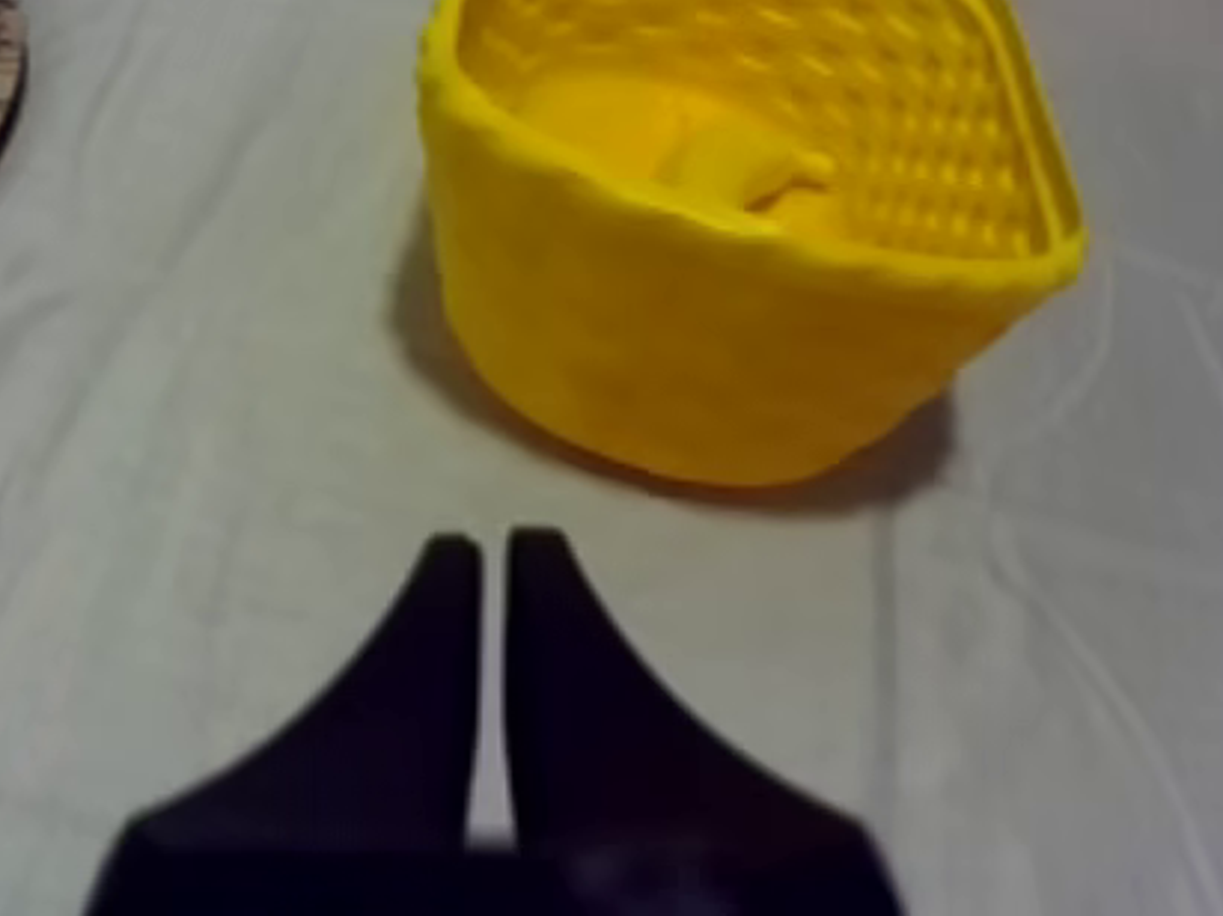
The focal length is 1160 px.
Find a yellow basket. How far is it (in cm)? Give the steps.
Pixel: (718, 334)
Endpoints: (423, 45), (1030, 305)
Size in pixels = sqrt((1030 - 423)^2 + (305 - 45)^2) = 660 px
Physical size ≈ 15.8 cm
Depth = focal length * physical size / size in pixels = 1160 * 15.8 / 660 = 27.8 cm
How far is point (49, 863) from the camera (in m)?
0.224
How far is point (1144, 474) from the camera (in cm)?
38.2
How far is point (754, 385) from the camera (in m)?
0.286
